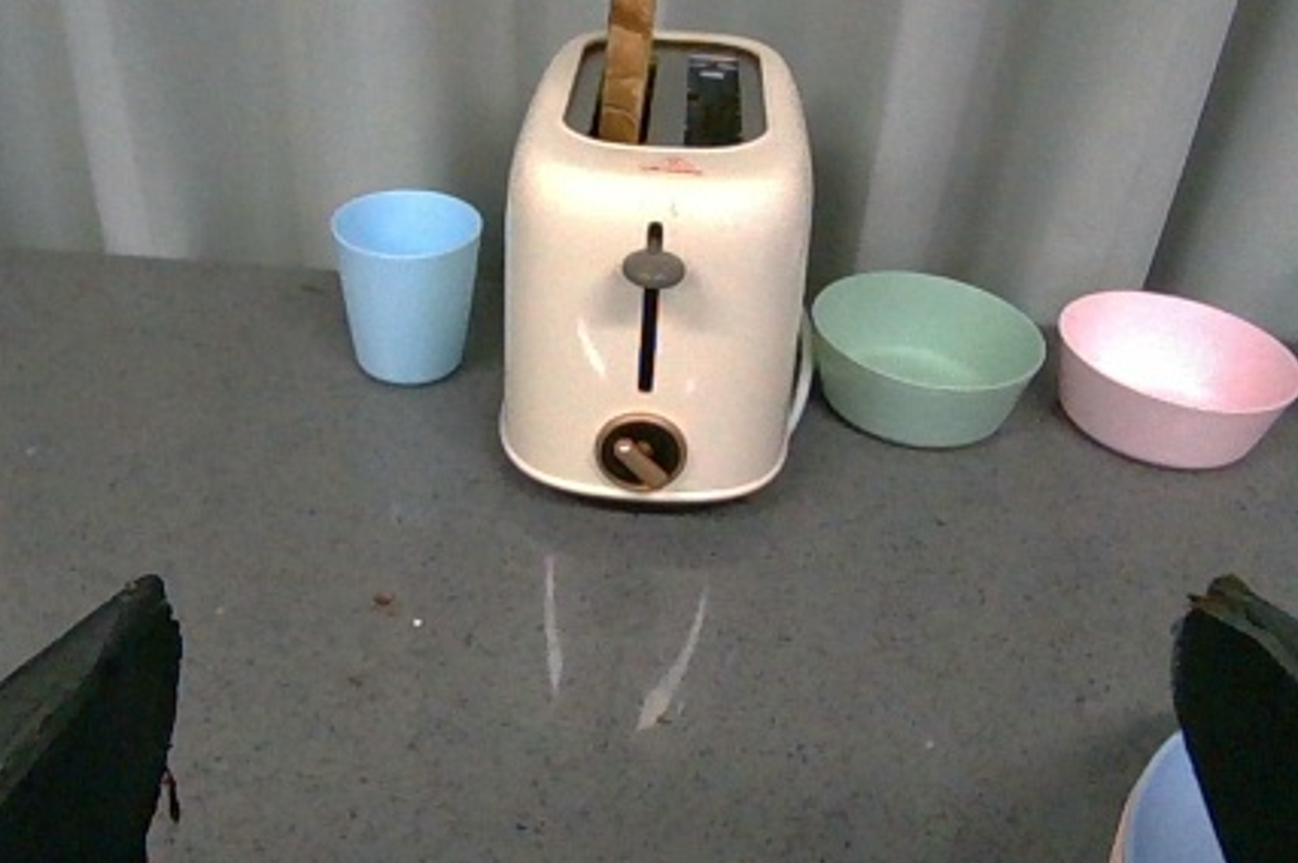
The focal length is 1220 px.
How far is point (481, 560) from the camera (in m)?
0.529
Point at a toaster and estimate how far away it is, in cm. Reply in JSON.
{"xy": [658, 244], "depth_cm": 46.9}
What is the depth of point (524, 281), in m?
0.504
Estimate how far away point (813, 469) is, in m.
0.593
